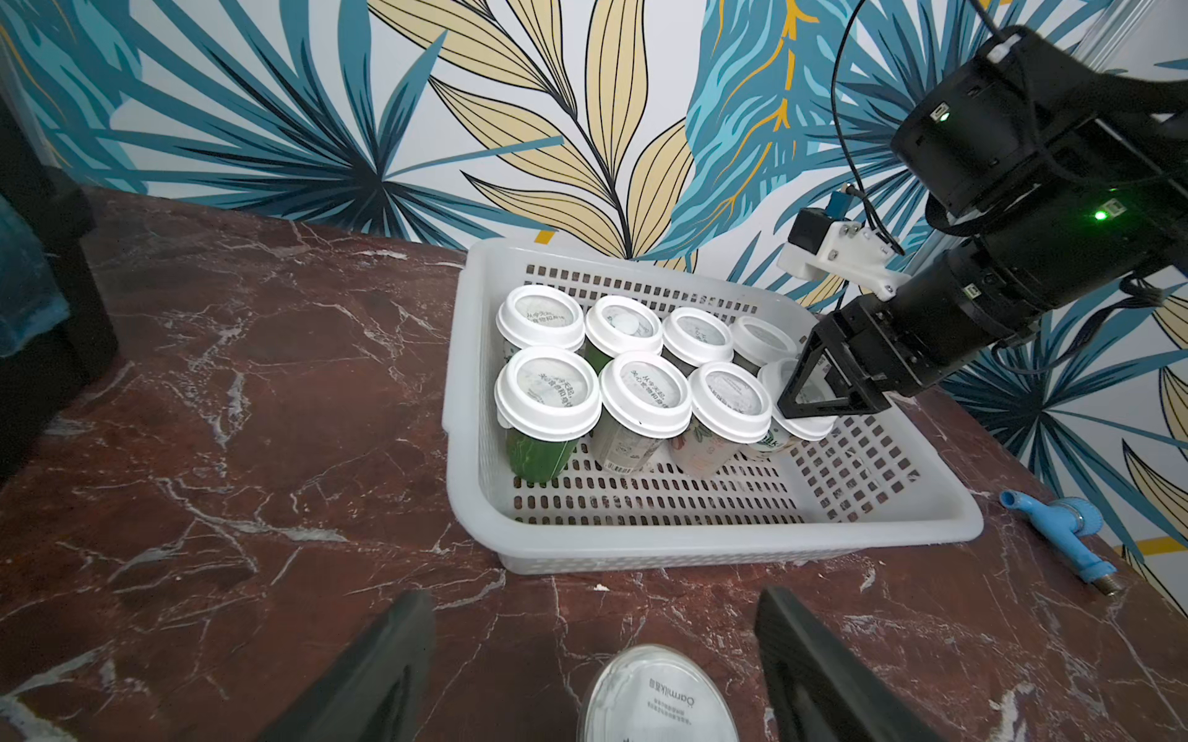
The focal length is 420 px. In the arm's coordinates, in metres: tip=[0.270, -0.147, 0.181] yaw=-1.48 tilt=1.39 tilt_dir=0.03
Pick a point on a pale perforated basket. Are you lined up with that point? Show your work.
Pale perforated basket: at (708, 547)
Spot straight below the gripper: below the picture
Gap right in the picture ≈ 0.081 m
Gap up in the picture ≈ 0.064 m
Picture right, in the arm's axes = (cos(yaw), sin(yaw)) = (cos(-1.48), sin(-1.48)) = (0.091, -0.996)
Picture up, in the arm's axes = (-sin(yaw), cos(yaw)) = (0.996, 0.091)
Move = gap right × picture right + gap up × picture up = 0.081 × (0.091, -0.996) + 0.064 × (0.996, 0.091) = (0.071, -0.075) m
Target = tip + move = (0.270, -0.147) + (0.071, -0.075) = (0.341, -0.222) m
Distance to move = √(0.071² + (-0.075)²) = 0.103 m
Lined up (within 0.02 m)? 0.103 ≥ 0.02, so no
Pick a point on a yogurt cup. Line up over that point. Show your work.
Yogurt cup: at (775, 379)
Spot straight below the gripper: below the picture
Gap right in the picture ≈ 0.191 m
Gap up in the picture ≈ 0.232 m
Picture right, in the arm's axes = (cos(yaw), sin(yaw)) = (cos(-1.48), sin(-1.48)) = (0.091, -0.996)
Picture up, in the arm's axes = (-sin(yaw), cos(yaw)) = (0.996, 0.091)
Move = gap right × picture right + gap up × picture up = 0.191 × (0.091, -0.996) + 0.232 × (0.996, 0.091) = (0.248, -0.169) m
Target = tip + move = (0.270, -0.147) + (0.248, -0.169) = (0.518, -0.316) m
Distance to move = √(0.248² + (-0.169)²) = 0.300 m
Lined up to begin with (within 0.02 m)? 0.300 ≥ 0.02, so no
